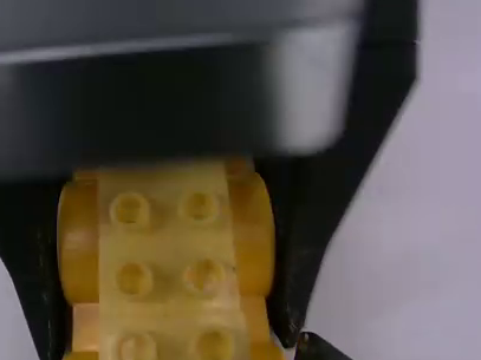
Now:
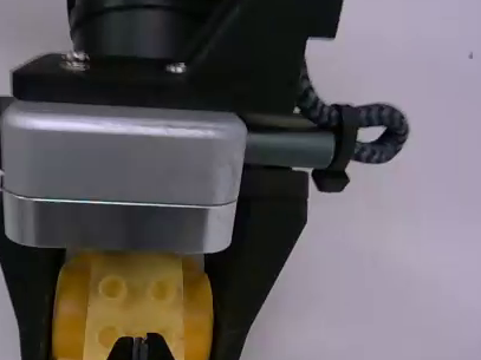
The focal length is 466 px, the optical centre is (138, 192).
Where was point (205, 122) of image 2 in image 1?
moved
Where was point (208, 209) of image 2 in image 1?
moved
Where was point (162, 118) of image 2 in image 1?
moved
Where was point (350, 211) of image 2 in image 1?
[463, 48]
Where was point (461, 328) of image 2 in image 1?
out of view
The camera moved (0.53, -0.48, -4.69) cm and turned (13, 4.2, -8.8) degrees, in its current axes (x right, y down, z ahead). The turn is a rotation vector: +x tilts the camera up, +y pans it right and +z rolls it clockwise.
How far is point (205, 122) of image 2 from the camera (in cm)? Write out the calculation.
In image 1: it moved, so can't triangulate
Depth: about 8.1 cm
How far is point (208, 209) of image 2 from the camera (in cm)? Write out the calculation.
In image 1: it moved, so can't triangulate
Depth: about 8.7 cm
